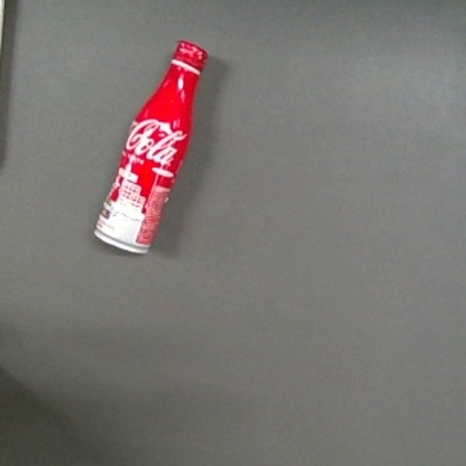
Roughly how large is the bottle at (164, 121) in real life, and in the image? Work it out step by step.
True size ≈ 18.5 cm
Edges: (120, 247), (192, 43)
Size in the image = √((192 - 120)² + (247 - 43)²) = 216 px
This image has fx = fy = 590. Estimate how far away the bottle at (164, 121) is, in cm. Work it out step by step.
Depth = focal length · true size / size in the image = 590 · 18.5 / 216 = 50.5 cm
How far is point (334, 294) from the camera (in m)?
0.57
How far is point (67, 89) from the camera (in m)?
0.54
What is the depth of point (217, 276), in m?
0.57
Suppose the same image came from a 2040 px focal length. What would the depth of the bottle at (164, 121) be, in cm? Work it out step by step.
Depth = focal length · true size / size in the image = 2040 · 18.5 / 216 = 174.7 cm
